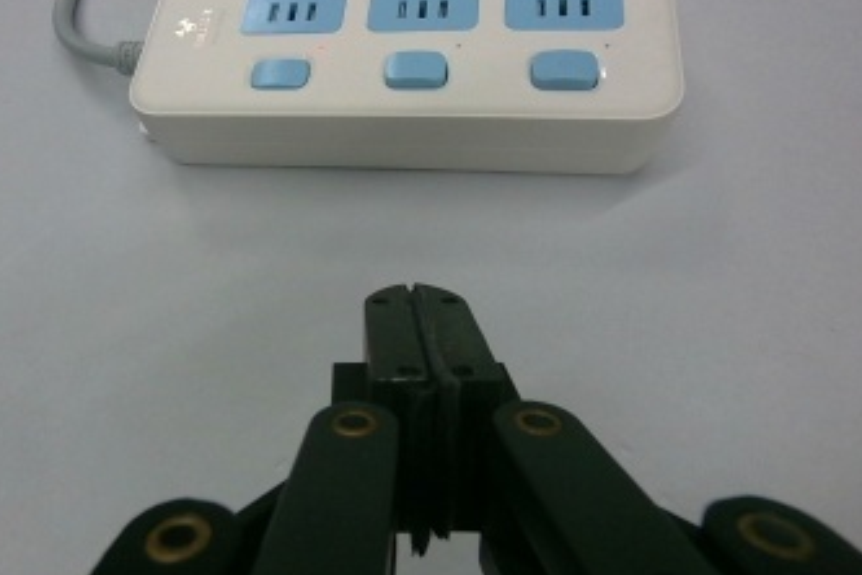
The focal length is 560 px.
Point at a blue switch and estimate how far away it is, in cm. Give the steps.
Position in the image: (565, 68)
Edges: (531, 69), (599, 69)
Apparent size = 599 - 531 = 68 px
Physical size ~ 1.8 cm
Depth = focal length * physical size / apparent size = 560 * 1.8 / 68 = 14.8 cm
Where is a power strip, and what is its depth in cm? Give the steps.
Position in the image: (436, 76)
Edges: (135, 77), (682, 77)
Apparent size = 682 - 135 = 547 px
Physical size ~ 16.4 cm
Depth = focal length * physical size / apparent size = 560 * 16.4 / 547 = 16.8 cm
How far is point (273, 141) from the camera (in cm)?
17.9
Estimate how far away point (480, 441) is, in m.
0.078
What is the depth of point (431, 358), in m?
0.086
